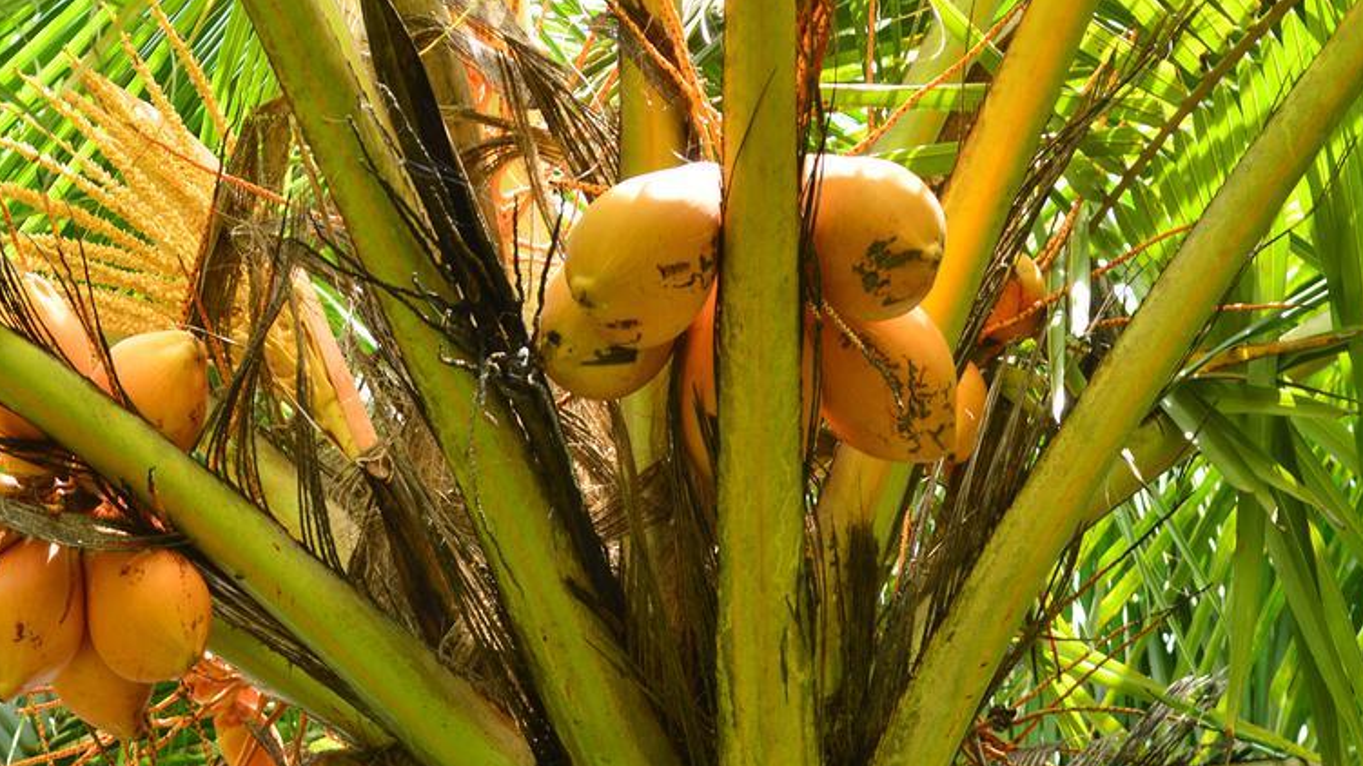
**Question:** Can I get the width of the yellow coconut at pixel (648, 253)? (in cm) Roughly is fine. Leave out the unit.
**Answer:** 15

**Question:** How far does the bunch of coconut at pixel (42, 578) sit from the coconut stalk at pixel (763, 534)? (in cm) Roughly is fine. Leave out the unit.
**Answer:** 83

